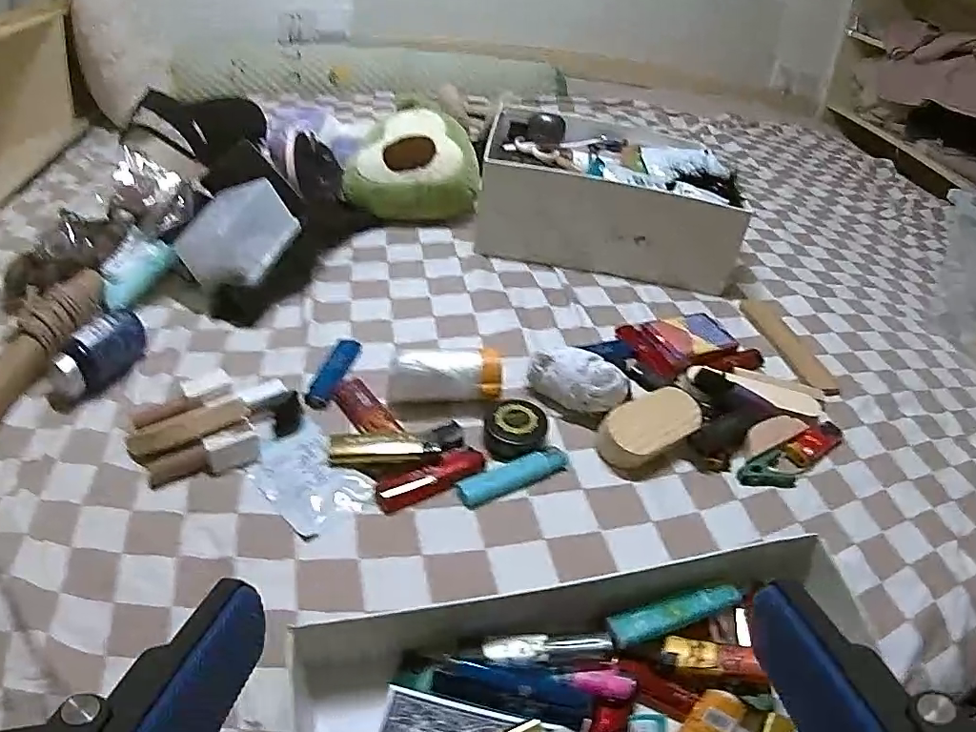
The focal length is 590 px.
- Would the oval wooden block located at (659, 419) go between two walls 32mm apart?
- No.
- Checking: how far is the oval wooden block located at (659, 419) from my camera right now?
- Roughly 17.2in.
